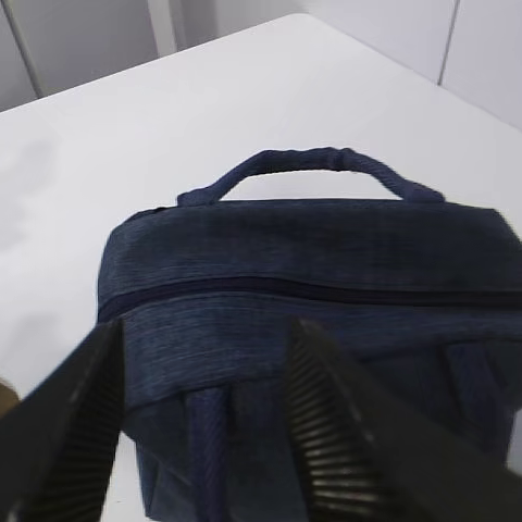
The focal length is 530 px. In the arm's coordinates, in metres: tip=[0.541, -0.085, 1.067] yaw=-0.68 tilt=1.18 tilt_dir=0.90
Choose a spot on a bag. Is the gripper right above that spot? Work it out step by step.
Bag: pixel (423, 285)
Where the gripper would land: (210, 507)
Error right in the picture ≈ 0.103 m
Error up in the picture ≈ 0.090 m
Picture right, in the arm's axes = (cos(yaw), sin(yaw)) = (cos(-0.68), sin(-0.68)) = (0.778, -0.629)
Picture up, in the arm's axes = (-sin(yaw), cos(yaw)) = (0.629, 0.778)
Move = error right × picture right + error up × picture up = 0.103 × (0.778, -0.629) + 0.090 × (0.629, 0.778) = (0.137, 0.005) m
New position = tip + move = (0.541, -0.085) + (0.137, 0.005) = (0.678, -0.080) m
Length of the move = √(0.137² + 0.005²) = 0.137 m
Lined up (within 0.02 m)? 0.137 ≥ 0.02, so no
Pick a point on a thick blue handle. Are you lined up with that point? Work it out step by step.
Thick blue handle: pixel (328, 158)
Where the gripper would land: (210, 507)
Error right in the picture ≈ 0.083 m
Error up in the picture ≈ 0.210 m
Picture right, in the arm's axes = (cos(yaw), sin(yaw)) = (cos(-0.68), sin(-0.68)) = (0.778, -0.629)
Picture up, in the arm's axes = (-sin(yaw), cos(yaw)) = (0.629, 0.778)
Move = error right × picture right + error up × picture up = 0.083 × (0.778, -0.629) + 0.210 × (0.629, 0.778) = (0.197, 0.111) m
New position = tip + move = (0.541, -0.085) + (0.197, 0.111) = (0.738, 0.026) m
Length of the move = √(0.197² + 0.111²) = 0.226 m
Lined up (within 0.02 m)? 0.226 ≥ 0.02, so no
